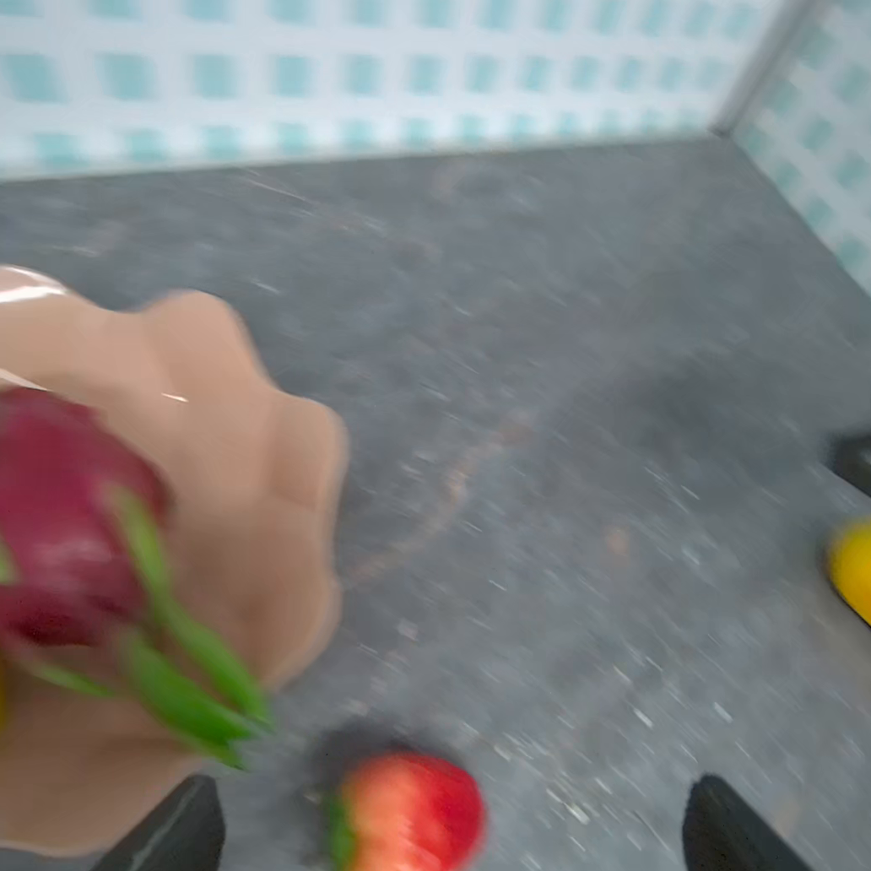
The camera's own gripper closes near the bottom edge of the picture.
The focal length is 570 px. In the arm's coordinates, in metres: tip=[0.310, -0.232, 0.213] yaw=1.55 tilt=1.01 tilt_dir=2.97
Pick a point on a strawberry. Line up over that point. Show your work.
Strawberry: pixel (407, 807)
Spot straight below the gripper: (349, 835)
Gap right in the picture ≈ 0.023 m
Gap up in the picture ≈ 0.009 m
Picture right, in the arm's axes = (cos(yaw), sin(yaw)) = (cos(1.55), sin(1.55)) = (0.021, 1.000)
Picture up, in the arm's axes = (-sin(yaw), cos(yaw)) = (-1.000, 0.021)
Move = gap right × picture right + gap up × picture up = 0.023 × (0.021, 1.000) + 0.009 × (-1.000, 0.021) = (-0.009, 0.023) m
Goal = tip + move = (0.310, -0.232) + (-0.009, 0.023) = (0.301, -0.209) m
Length of the move = √((-0.009)² + 0.023²) = 0.025 m
Lined up before moving (within 0.02 m)? 0.025 ≥ 0.02, so no
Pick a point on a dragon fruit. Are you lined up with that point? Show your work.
Dragon fruit: pixel (40, 508)
Spot straight below the gripper: (349, 835)
Gap right in the picture ≈ -0.127 m
Gap up in the picture ≈ 0.100 m
Picture right, in the arm's axes = (cos(yaw), sin(yaw)) = (cos(1.55), sin(1.55)) = (0.021, 1.000)
Picture up, in the arm's axes = (-sin(yaw), cos(yaw)) = (-1.000, 0.021)
Move = gap right × picture right + gap up × picture up = -0.127 × (0.021, 1.000) + 0.100 × (-1.000, 0.021) = (-0.103, -0.125) m
Goal = tip + move = (0.310, -0.232) + (-0.103, -0.125) = (0.207, -0.357) m
Length of the move = √((-0.103)² + (-0.125)²) = 0.162 m
Lined up (within 0.02 m)? 0.162 ≥ 0.02, so no
